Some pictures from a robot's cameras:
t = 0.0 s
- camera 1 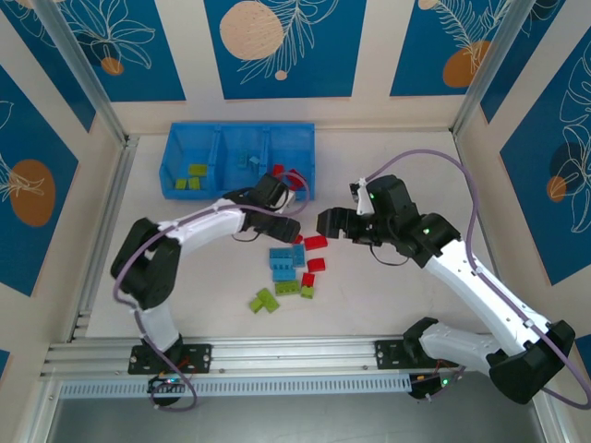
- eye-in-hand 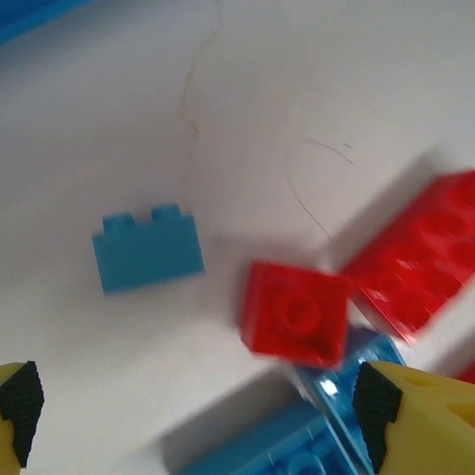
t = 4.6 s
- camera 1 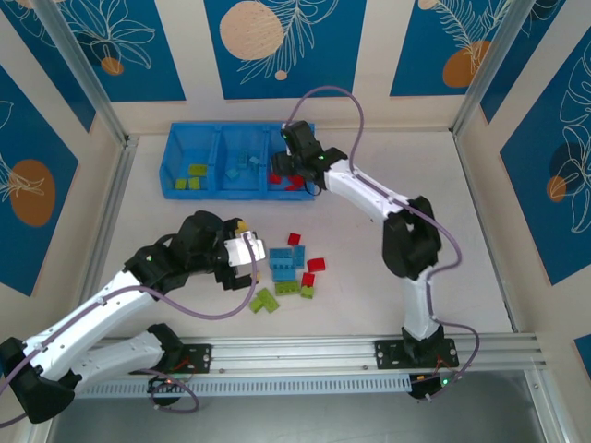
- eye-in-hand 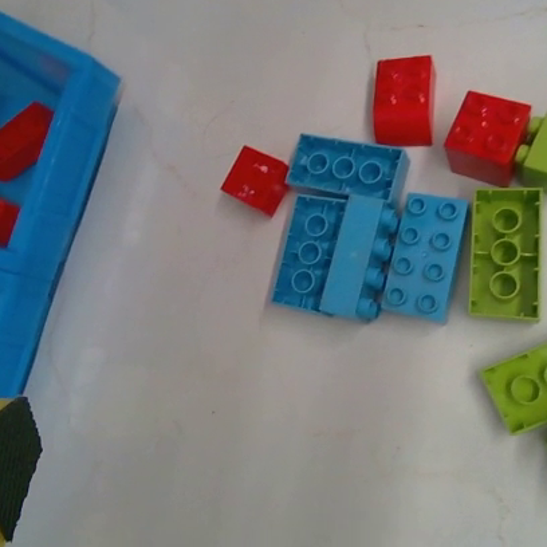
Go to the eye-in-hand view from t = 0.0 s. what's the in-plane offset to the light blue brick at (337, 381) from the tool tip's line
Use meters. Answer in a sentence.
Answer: Move the gripper 0.051 m right and 0.034 m down.
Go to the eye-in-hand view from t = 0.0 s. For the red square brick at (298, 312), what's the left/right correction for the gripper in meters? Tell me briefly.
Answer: For the red square brick at (298, 312): 0.036 m right.
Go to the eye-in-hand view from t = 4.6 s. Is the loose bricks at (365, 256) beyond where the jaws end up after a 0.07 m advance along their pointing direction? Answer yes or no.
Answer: Yes.
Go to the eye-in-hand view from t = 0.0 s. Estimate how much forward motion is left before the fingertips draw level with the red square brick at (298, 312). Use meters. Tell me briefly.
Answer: Approximately 0.041 m.
